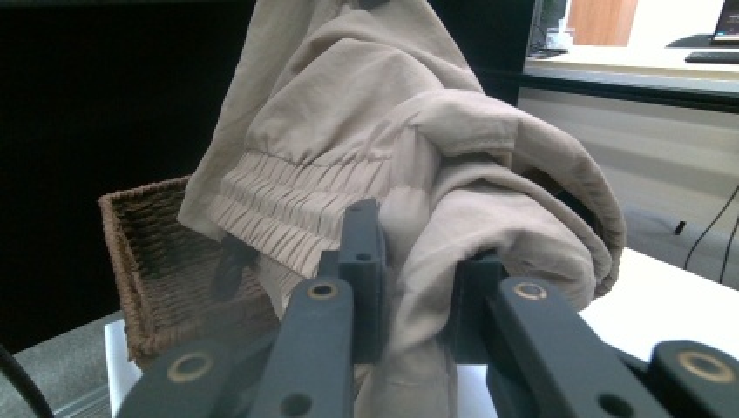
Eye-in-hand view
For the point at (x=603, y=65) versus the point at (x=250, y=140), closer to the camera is the point at (x=250, y=140).
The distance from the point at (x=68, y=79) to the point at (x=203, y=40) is 34.4 cm.
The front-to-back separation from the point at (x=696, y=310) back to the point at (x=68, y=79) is 53.9 cm.
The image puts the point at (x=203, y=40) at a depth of 107.5 cm.
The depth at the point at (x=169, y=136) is 111.3 cm.
